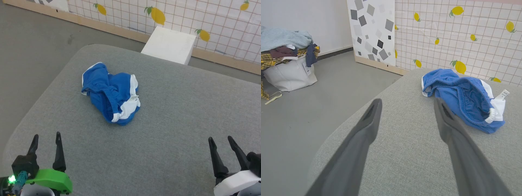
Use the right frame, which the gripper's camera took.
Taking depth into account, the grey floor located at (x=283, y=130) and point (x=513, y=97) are one hundred nine centimetres apart.
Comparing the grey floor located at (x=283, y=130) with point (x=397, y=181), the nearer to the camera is point (x=397, y=181).
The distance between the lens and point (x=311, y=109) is ninety-six centimetres.
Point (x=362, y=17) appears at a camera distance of one hundred twenty centimetres.
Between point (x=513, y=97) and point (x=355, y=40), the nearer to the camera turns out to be point (x=513, y=97).
